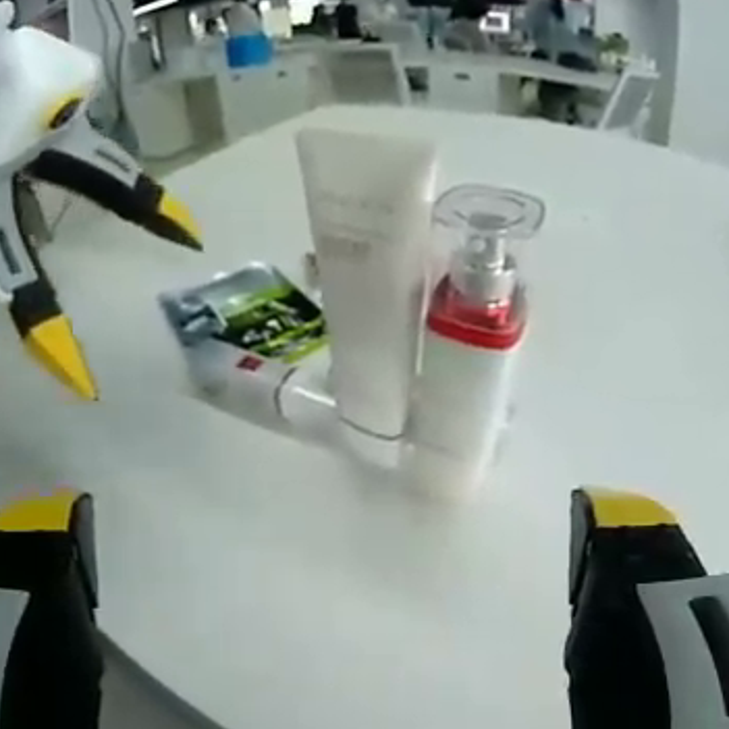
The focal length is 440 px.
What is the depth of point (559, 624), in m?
0.153
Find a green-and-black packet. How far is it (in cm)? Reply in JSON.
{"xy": [248, 308], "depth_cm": 39.1}
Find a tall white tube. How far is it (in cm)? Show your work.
Pixel: (366, 271)
Opposite edges: (318, 282), (426, 282)
Apparent size = 426 − 318 = 108 px
Actual size ≈ 4.6 cm
Distance = focal length × actual size ÷ apparent size = 440 × 4.6 ÷ 108 = 18.7 cm
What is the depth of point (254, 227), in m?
0.539
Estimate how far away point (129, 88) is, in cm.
320.9
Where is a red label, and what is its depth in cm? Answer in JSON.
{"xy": [250, 362], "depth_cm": 29.3}
